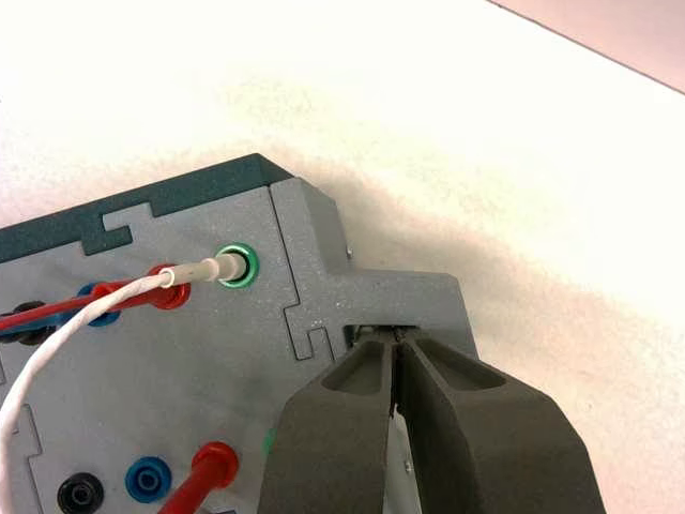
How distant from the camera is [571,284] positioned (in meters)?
0.196

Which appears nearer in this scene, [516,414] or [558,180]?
[516,414]

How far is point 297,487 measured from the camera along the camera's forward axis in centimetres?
7.0

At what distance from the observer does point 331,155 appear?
20.6 cm

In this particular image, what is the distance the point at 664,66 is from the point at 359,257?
151 millimetres

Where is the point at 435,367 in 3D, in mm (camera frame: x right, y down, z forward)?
(21, 25, 100)

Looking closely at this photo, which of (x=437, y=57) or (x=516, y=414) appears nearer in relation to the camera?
(x=516, y=414)

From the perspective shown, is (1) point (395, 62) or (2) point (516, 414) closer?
(2) point (516, 414)

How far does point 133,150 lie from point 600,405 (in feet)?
0.801

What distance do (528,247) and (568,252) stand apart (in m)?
0.018

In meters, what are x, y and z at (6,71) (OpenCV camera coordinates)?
(-0.158, -0.088, 0.223)

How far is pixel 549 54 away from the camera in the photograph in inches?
7.45

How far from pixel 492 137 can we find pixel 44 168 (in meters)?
0.210

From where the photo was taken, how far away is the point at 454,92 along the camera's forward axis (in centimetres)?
19.6

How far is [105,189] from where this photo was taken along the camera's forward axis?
8.68 inches

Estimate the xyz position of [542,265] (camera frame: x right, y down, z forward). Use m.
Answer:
(0.089, 0.004, 0.197)

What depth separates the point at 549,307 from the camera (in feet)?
0.648

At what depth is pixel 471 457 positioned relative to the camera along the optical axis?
0.230ft

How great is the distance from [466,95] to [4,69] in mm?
216

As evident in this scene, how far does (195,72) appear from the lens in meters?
0.211

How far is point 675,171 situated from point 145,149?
0.237 meters
